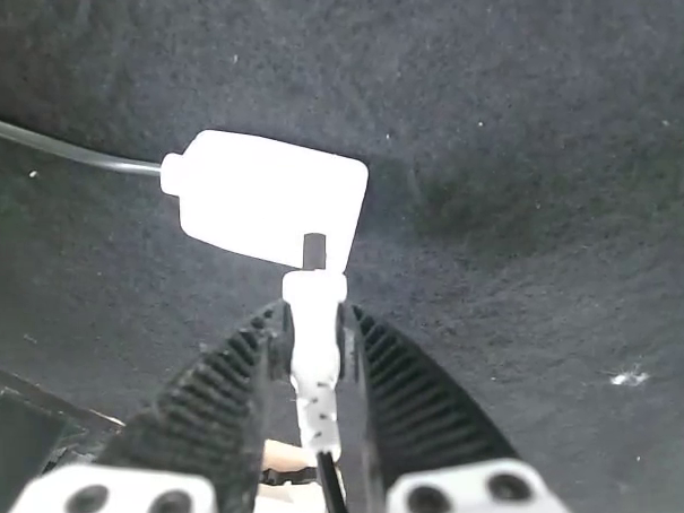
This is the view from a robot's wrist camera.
Is point x=25, y=365 more than 0.4 m from where the picture was taken? Return a boolean.
Answer:
False
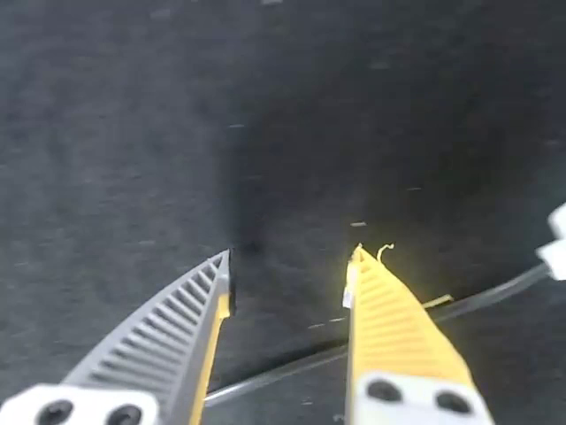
Is point x=554, y=42 more than 0.07 m from where the picture was taken? Return a boolean.
Answer:
True
